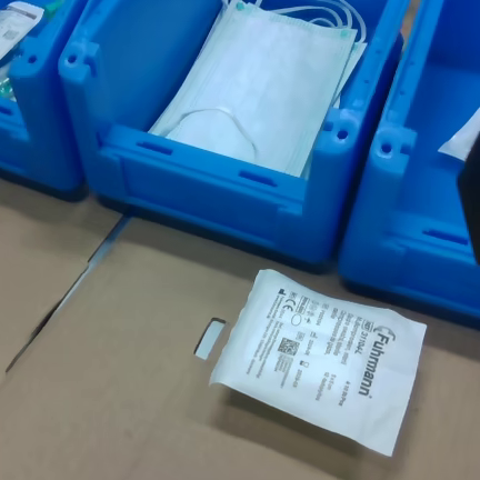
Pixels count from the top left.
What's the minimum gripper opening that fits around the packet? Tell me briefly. From the image, the width of the packet is estimated at 8.5cm.
